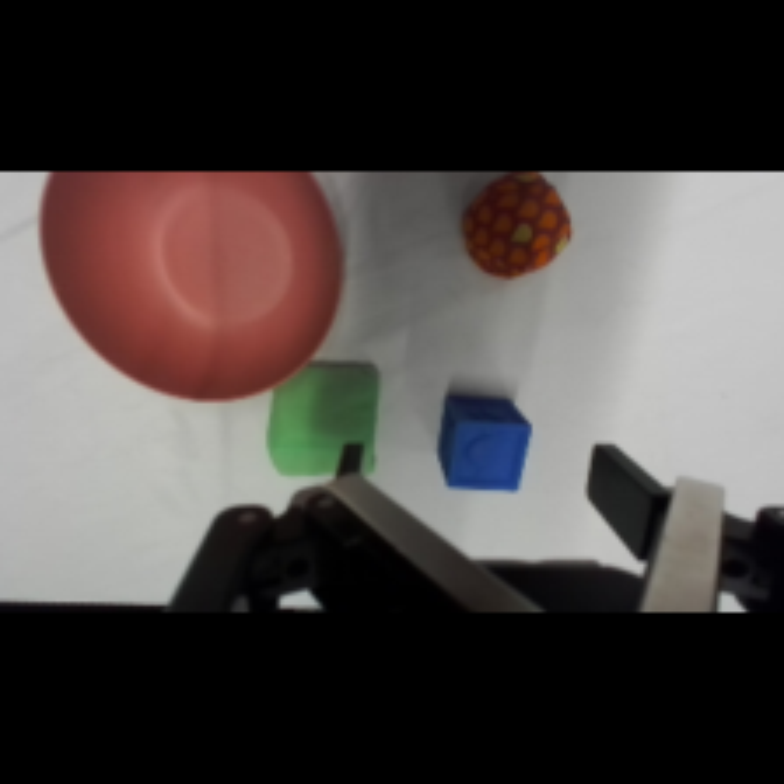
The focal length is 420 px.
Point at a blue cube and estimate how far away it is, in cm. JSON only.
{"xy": [484, 439], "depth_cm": 30.5}
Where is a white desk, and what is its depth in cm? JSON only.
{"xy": [701, 316], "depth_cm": 33.8}
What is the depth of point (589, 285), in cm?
32.5
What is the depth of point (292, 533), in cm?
10.2
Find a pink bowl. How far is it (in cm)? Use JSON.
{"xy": [190, 281], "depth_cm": 30.9}
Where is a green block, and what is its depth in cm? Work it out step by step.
Position in the image: (323, 418)
Opposite edges: (271, 418), (376, 418)
Span in the image = 376 − 271 = 105 px
Actual span ≈ 7.7 cm
Distance = focal length × actual span ÷ span in the image = 420 × 7.7 ÷ 105 = 30.8 cm
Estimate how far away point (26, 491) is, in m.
0.358
